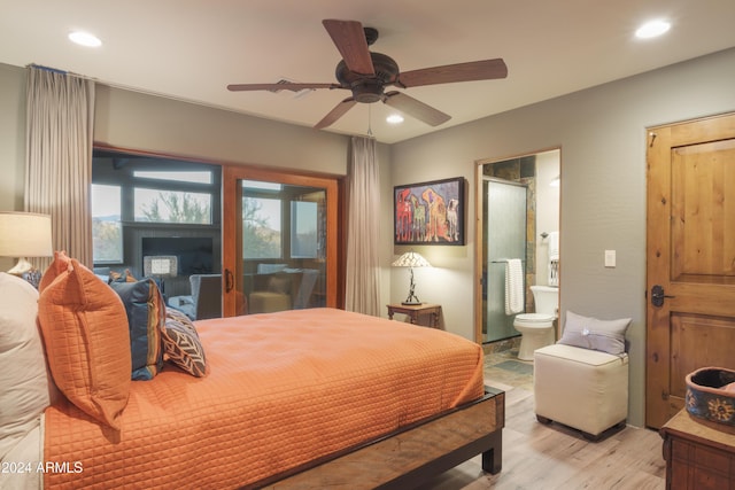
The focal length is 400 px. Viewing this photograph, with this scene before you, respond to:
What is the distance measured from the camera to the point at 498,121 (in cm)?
388

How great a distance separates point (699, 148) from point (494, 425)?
2253 mm

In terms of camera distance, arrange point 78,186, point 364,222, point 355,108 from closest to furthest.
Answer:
1. point 78,186
2. point 355,108
3. point 364,222

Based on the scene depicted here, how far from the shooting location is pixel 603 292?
3.13 meters

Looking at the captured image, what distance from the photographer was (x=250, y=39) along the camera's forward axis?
8.16 feet

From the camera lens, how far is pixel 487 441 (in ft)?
7.47

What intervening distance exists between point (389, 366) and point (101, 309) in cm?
121

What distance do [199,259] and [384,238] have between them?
372 cm

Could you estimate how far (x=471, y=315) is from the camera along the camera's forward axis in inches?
165

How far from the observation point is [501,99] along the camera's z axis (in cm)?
347

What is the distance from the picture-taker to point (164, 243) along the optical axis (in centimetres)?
670

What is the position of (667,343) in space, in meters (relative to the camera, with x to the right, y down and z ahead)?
(2.09, 0.69, 2.79)

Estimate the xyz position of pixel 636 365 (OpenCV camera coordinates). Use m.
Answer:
(1.97, 0.88, 2.94)

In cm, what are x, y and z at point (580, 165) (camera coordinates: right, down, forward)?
(173, -64, 327)

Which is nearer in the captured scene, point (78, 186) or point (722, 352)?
point (722, 352)

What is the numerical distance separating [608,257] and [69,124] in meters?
4.24

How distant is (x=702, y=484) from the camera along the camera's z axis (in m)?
1.63

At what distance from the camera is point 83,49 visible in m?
2.63

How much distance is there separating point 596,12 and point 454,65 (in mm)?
889

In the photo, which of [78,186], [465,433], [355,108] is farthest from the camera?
[355,108]

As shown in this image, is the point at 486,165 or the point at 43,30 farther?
the point at 486,165

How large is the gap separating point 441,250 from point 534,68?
216 centimetres

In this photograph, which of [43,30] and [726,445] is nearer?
[726,445]
